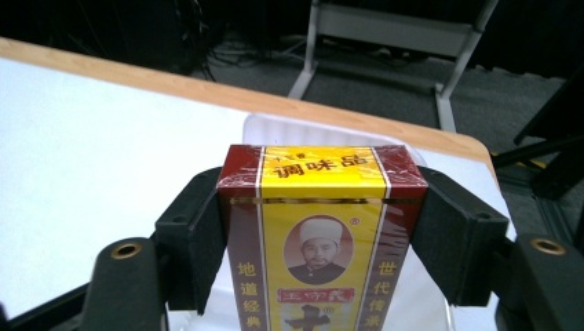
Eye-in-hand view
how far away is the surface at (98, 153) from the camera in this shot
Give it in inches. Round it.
about 12 in
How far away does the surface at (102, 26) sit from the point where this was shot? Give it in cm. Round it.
about 128 cm
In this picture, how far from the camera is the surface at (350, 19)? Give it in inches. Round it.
about 58 in
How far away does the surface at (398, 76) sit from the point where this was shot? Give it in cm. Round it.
about 183 cm
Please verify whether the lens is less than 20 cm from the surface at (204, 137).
no
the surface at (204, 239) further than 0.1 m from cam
no
